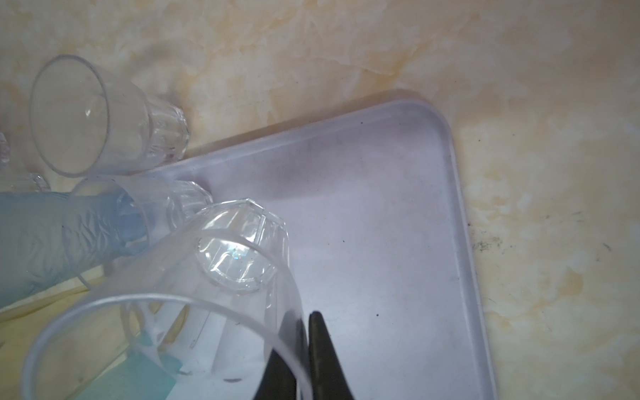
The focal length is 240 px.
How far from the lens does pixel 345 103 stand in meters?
0.210

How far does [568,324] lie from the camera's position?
19.8 centimetres

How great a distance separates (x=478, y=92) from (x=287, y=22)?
0.558 feet

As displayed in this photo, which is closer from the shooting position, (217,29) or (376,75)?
(376,75)

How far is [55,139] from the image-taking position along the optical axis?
178mm

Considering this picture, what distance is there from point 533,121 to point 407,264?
137mm

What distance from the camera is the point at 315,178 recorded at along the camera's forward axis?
21.9cm

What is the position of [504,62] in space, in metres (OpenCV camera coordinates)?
(0.138, -0.097, 0.186)

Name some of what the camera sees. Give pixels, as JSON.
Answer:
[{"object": "clear tumbler", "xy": [229, 259]}]

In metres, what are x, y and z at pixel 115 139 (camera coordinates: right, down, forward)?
(-0.151, -0.042, 0.163)

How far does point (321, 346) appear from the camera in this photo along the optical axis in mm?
76

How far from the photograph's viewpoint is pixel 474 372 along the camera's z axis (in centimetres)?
21.1

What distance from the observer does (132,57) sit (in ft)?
0.804

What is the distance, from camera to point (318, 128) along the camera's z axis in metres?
0.211

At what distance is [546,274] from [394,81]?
7.18 inches

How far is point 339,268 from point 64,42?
1.345 feet

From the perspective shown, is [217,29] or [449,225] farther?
[217,29]

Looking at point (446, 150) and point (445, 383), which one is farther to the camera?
point (445, 383)
